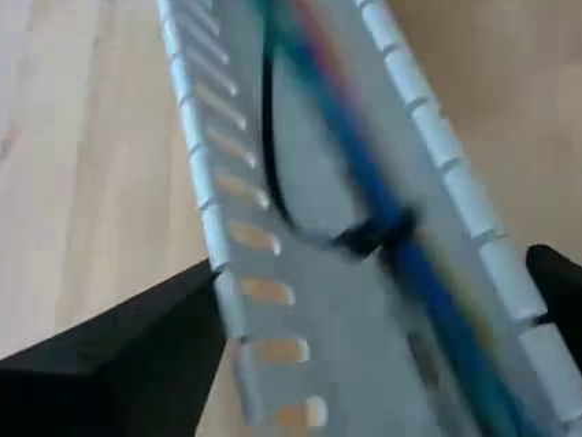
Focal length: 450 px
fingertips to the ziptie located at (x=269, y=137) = 1.4 inches to the left / 0.9 inches up / 1.8 inches forward.
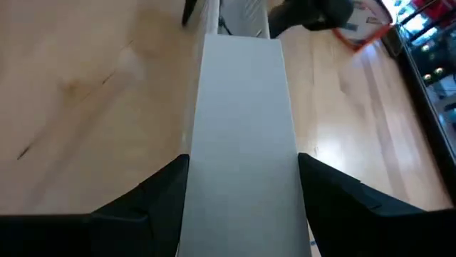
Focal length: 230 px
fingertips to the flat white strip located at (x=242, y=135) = 0.2 inches to the left / 0.7 inches up / 0.1 inches back.
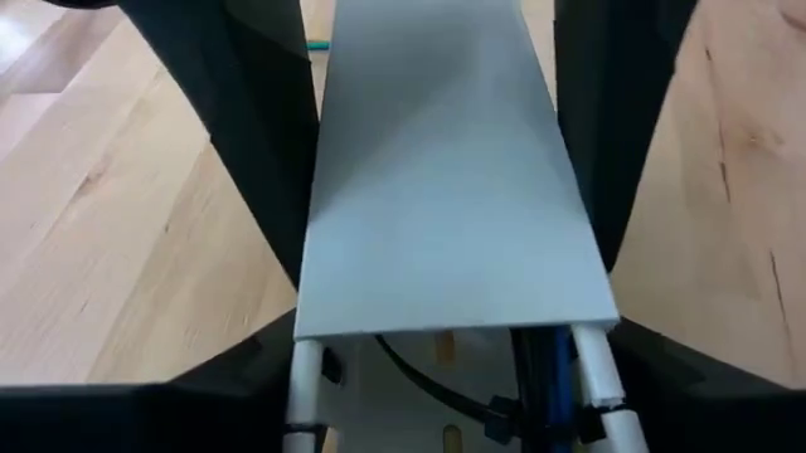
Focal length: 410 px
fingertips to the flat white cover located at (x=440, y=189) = 0.1 inches to the left / 1.4 inches up / 0.7 inches back.
